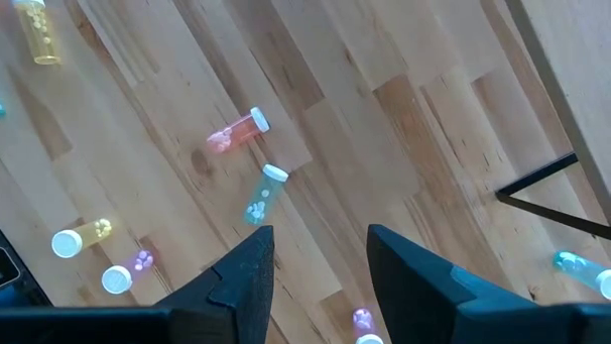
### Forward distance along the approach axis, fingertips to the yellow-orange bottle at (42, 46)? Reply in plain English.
The yellow-orange bottle at (42, 46) is 11 inches ahead.

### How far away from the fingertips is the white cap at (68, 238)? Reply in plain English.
12 inches.

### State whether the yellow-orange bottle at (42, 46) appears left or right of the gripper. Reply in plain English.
The answer is left.

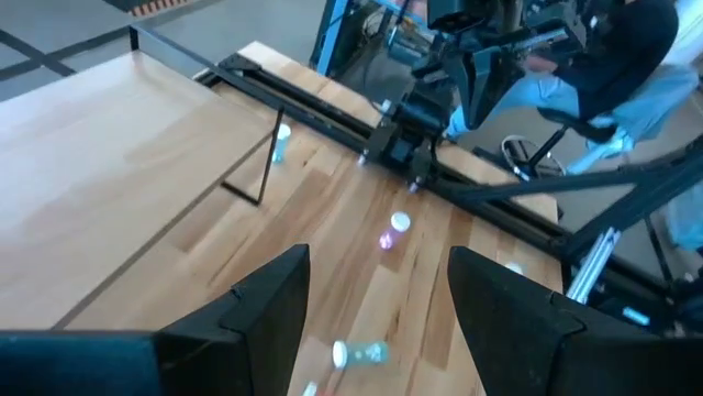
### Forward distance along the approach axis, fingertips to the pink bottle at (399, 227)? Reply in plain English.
The pink bottle at (399, 227) is 14 inches ahead.

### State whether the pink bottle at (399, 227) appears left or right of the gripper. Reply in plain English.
The answer is right.

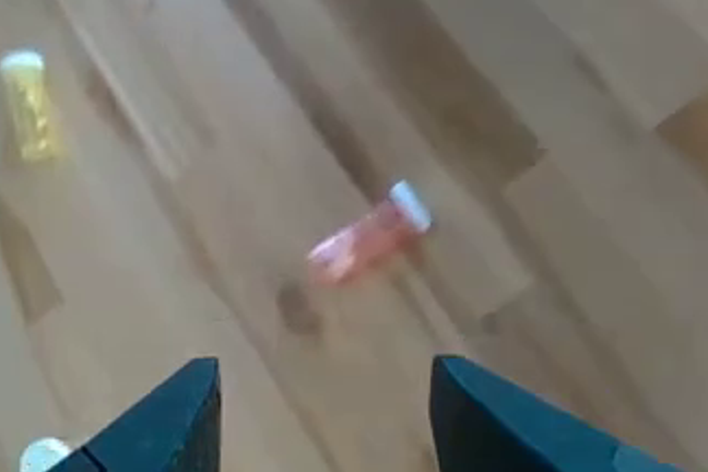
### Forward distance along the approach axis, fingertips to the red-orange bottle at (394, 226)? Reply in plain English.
The red-orange bottle at (394, 226) is 10 inches ahead.

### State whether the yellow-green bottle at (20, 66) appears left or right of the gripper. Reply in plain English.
The answer is left.

